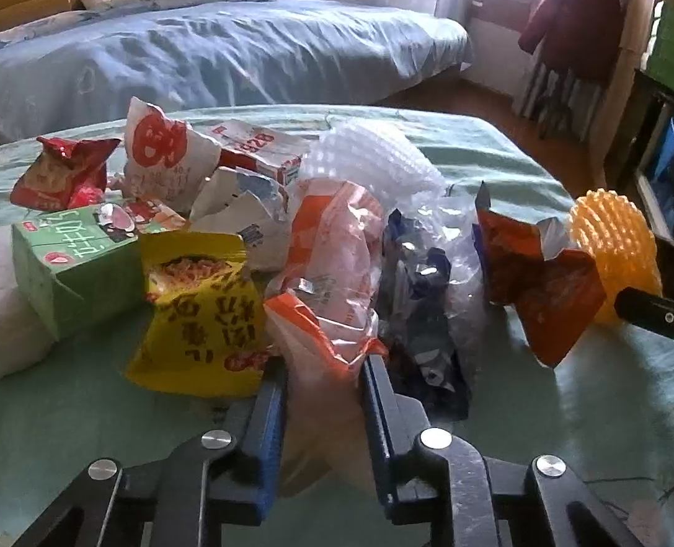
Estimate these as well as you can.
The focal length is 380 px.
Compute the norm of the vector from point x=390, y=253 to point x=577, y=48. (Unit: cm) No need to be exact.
217 cm
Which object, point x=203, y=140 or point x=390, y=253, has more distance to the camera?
point x=203, y=140
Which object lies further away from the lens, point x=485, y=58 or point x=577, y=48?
point x=485, y=58
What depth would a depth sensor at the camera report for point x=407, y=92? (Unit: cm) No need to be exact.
111 cm
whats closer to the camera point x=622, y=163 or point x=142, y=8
point x=622, y=163
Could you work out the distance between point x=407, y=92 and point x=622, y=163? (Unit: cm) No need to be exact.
82 cm
